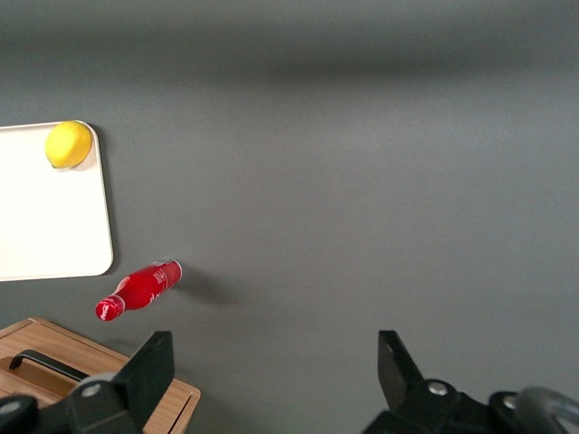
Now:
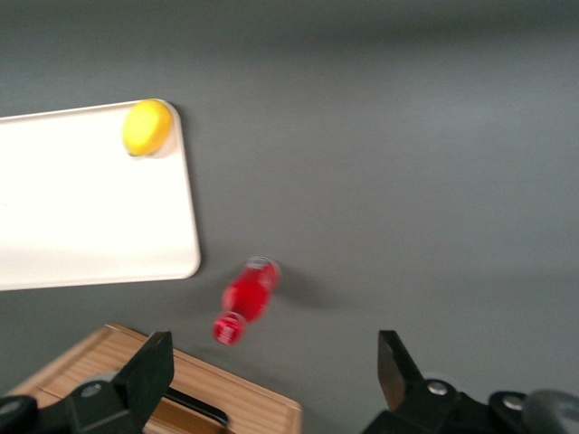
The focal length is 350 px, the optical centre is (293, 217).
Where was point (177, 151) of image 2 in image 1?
[96, 165]
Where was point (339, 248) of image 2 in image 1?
[233, 251]
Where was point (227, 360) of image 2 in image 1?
[136, 350]
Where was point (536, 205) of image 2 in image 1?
[393, 217]
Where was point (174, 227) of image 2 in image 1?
[92, 230]
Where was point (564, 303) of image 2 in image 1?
[420, 300]
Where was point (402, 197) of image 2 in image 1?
[284, 208]
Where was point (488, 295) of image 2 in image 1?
[359, 293]
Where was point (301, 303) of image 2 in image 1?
[201, 299]
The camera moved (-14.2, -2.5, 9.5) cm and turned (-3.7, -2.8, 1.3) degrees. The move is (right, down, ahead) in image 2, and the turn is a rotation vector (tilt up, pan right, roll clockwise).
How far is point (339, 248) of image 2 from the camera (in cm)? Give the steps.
In image 1: (233, 251)
Lens distortion: small
With the camera's turn undone = (233, 251) rotated by (3.7, 2.8, -1.3) degrees = (251, 229)
Shift in x = 251 − 339 = -88 px
Pixels from centre = 251 − 293 = -42 px
Depth = (focal length × move right − pixels from centre × move ahead) ÷ shift = (350 × (-14.2) − (-42) × 9.5) ÷ (-88) = (-4970 − (-399)) ÷ (-88) = -4571 ÷ (-88) = 51.9 cm
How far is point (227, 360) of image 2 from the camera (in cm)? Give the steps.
In image 1: (136, 350)
Lens distortion: small
With the camera's turn undone = (136, 350) rotated by (3.7, 2.8, -1.3) degrees = (162, 326)
Shift in x = 162 − 227 = -65 px
Pixels from centre = 162 − 293 = -131 px
Depth = (focal length × move right − pixels from centre × move ahead) ÷ shift = (350 × (-14.2) − (-131) × 9.5) ÷ (-65) = (-4970 − (-1244.5)) ÷ (-65) = -3725.5 ÷ (-65) = 57.3 cm
